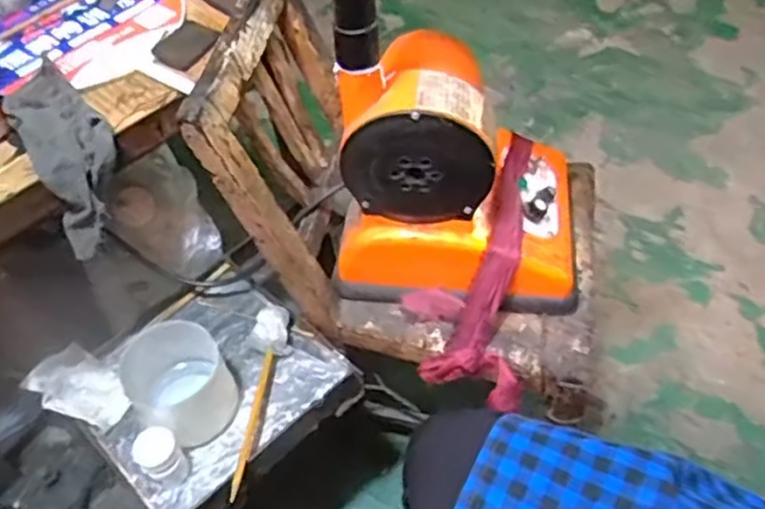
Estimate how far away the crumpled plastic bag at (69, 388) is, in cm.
66.4
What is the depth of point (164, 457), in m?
0.58
